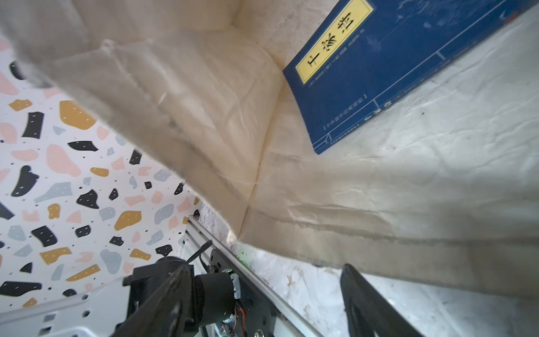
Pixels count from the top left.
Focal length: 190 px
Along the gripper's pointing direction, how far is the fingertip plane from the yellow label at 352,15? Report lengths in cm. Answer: 15.2
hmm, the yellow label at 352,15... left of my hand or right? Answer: right
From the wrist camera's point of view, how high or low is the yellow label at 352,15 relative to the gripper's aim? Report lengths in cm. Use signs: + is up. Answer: 12.7
